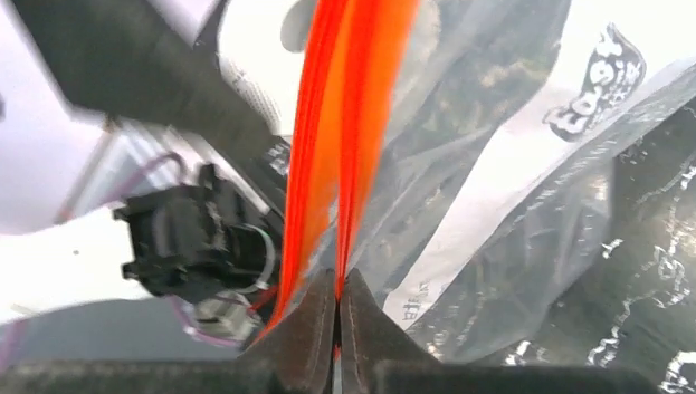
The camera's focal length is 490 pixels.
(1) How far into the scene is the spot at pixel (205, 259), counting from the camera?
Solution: It's 35.6 cm away.
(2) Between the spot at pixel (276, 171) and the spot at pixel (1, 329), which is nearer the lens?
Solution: The spot at pixel (276, 171), it seems.
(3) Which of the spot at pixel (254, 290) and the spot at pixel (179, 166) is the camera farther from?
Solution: Looks like the spot at pixel (179, 166).
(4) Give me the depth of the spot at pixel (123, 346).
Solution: The spot at pixel (123, 346) sits about 55.8 cm away.
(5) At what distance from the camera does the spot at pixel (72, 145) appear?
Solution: 62.7 cm.
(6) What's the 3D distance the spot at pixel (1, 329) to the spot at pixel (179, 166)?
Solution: Somewhere around 41.2 cm.
